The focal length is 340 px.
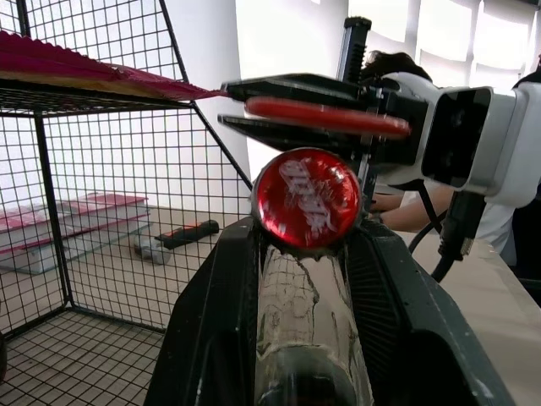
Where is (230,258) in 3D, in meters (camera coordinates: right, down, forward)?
(-0.009, 0.013, 0.073)

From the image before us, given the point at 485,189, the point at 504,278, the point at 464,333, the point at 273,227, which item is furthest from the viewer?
the point at 504,278

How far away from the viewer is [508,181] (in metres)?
0.127

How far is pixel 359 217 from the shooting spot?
8.2 cm

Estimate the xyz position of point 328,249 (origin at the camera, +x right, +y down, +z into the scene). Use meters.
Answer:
(0.014, 0.012, 0.080)

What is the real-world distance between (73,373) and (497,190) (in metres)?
0.307

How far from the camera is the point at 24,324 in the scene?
1.051 feet

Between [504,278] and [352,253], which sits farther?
[504,278]

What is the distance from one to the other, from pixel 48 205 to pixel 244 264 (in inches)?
13.05

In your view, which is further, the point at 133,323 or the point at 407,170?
the point at 133,323

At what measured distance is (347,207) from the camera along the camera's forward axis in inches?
3.22

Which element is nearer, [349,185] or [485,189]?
[349,185]

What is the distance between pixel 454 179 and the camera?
0.138m

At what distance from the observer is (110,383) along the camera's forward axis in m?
0.246

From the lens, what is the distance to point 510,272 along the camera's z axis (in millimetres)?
427

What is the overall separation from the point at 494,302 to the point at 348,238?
370 millimetres

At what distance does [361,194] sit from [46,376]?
294 millimetres

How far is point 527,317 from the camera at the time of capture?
326mm

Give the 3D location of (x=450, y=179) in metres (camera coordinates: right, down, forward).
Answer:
(0.075, -0.009, 0.138)

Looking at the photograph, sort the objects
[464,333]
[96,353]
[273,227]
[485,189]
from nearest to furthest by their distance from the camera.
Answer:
[464,333]
[273,227]
[485,189]
[96,353]

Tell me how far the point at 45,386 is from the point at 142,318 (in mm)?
100

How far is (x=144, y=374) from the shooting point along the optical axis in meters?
0.256

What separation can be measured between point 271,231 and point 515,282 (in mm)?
449
